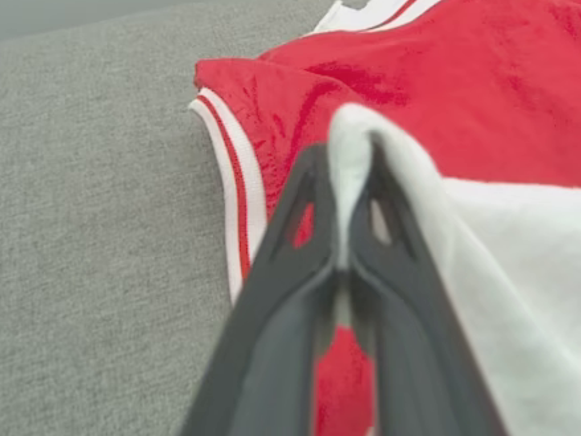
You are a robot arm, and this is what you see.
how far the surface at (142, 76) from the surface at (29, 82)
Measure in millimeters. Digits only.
59

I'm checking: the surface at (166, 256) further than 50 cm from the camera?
No

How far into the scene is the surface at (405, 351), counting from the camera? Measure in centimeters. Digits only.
7.1

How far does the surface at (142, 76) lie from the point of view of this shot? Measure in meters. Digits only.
0.320

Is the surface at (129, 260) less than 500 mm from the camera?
Yes

